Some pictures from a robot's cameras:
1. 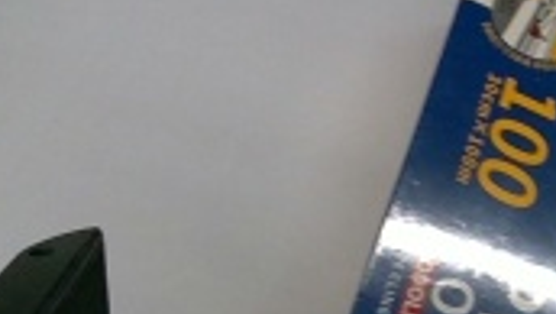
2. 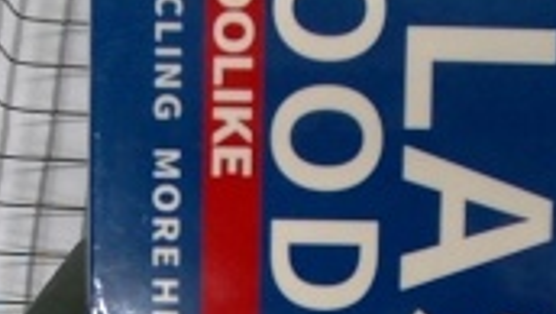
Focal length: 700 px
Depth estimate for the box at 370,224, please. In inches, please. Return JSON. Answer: {"answer_in": 2.2}
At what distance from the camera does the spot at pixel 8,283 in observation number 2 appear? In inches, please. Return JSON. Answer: {"answer_in": 7.4}
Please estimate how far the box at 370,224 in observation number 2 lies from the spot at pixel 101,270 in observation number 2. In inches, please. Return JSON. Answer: {"answer_in": 0.9}
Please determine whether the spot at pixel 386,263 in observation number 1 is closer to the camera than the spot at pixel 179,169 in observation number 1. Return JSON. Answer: {"answer": true}
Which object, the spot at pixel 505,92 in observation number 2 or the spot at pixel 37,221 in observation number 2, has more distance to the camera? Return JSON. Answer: {"answer": "spot at pixel 37,221 in observation number 2"}
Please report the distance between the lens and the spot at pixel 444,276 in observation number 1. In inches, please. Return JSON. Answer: {"answer_in": 6.5}
